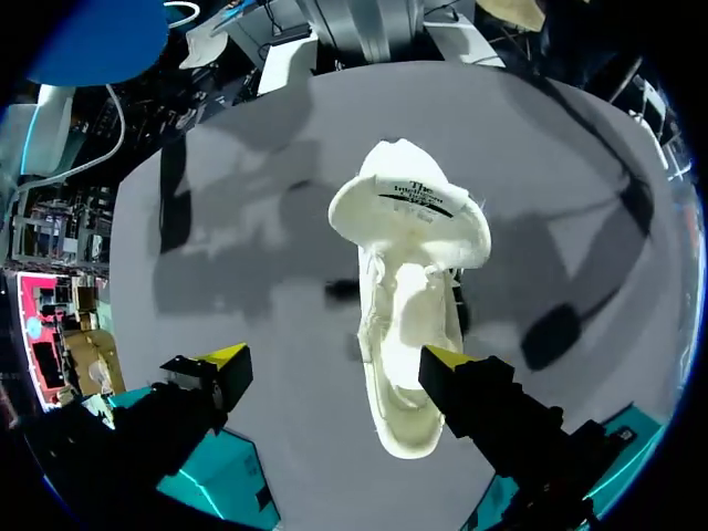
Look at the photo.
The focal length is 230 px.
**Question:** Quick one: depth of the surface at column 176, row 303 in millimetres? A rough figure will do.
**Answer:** 345

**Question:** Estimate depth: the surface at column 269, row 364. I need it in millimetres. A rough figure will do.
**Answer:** 287

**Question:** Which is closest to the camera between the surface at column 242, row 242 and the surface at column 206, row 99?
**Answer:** surface at column 242, row 242

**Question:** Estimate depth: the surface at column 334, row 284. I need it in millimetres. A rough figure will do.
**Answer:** 268

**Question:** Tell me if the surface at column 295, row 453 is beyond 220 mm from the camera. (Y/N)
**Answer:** Y

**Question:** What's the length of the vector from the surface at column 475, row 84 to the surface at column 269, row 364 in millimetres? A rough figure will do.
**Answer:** 502

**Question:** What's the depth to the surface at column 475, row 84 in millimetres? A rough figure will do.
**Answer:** 228

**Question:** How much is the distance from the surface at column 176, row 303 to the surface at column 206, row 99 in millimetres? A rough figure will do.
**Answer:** 2184

